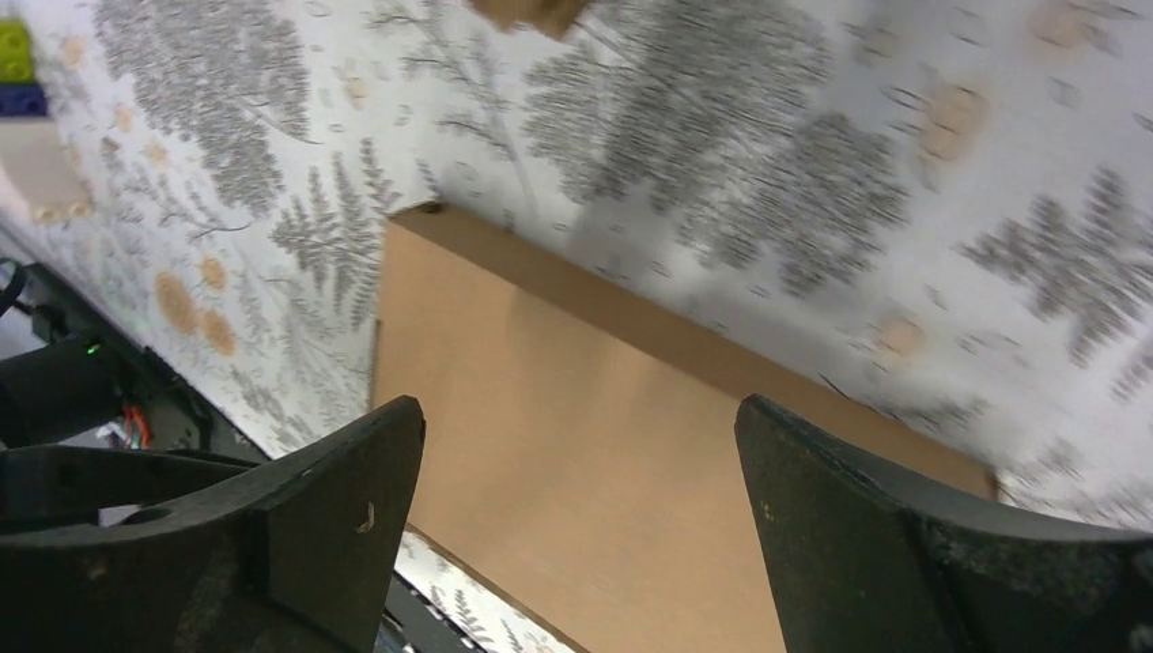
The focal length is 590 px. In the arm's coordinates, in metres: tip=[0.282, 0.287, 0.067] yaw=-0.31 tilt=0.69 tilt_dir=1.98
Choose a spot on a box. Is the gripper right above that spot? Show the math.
Box: at (578, 391)
Going straight down, the gripper lands at: (627, 363)
Gap right in the picture ≈ -0.016 m
Gap up in the picture ≈ -0.012 m
Picture right, in the arm's axes = (cos(yaw), sin(yaw)) = (cos(-0.31), sin(-0.31)) = (0.952, -0.305)
Picture up, in the arm's axes = (-sin(yaw), cos(yaw)) = (0.305, 0.952)
Move = gap right * picture right + gap up * picture up = -0.016 * (0.952, -0.305) + (-0.012) * (0.305, 0.952) = (-0.019, -0.007) m
New position = tip + move = (0.282, 0.287) + (-0.019, -0.007) = (0.263, 0.280) m
Distance to move = sqrt((-0.019)^2 + (-0.007)^2) = 0.02025 m
Lined up (within 0.02 m)? 0.02025 >= 0.02, so no
